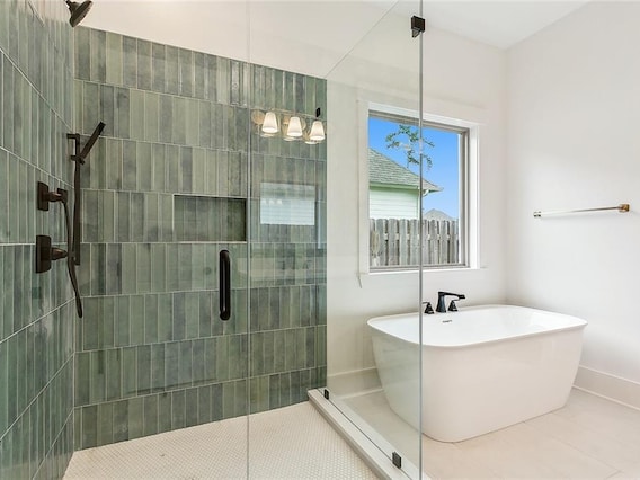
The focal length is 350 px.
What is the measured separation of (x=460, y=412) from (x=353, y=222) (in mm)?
1210

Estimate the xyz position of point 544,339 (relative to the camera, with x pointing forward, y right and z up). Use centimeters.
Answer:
(214, 137, -61)

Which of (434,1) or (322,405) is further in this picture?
(434,1)

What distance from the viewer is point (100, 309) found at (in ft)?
5.95

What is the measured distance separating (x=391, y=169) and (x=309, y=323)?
1086 mm

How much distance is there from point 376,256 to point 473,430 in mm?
1094

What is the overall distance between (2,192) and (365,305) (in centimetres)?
174

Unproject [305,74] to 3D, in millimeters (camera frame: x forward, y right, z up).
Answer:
(2288, -92, 1081)

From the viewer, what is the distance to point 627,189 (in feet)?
7.95

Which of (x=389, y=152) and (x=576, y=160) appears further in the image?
(x=576, y=160)

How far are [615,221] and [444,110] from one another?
148cm

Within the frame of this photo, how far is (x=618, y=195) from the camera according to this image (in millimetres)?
2477

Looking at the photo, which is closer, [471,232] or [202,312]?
[202,312]

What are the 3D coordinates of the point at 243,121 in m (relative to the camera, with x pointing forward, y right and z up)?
(2.10, -0.46, 0.72)

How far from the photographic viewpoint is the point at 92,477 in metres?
1.59

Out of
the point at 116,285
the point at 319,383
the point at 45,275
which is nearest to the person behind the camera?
the point at 45,275

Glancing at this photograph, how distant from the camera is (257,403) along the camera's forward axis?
6.89 ft

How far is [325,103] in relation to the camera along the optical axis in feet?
7.42

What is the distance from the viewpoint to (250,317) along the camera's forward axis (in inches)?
83.6

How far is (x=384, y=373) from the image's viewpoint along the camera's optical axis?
1.90m

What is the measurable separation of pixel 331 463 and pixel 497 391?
3.33 feet

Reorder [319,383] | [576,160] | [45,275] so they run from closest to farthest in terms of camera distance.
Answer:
[45,275] < [319,383] < [576,160]

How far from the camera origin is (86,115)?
5.80 feet
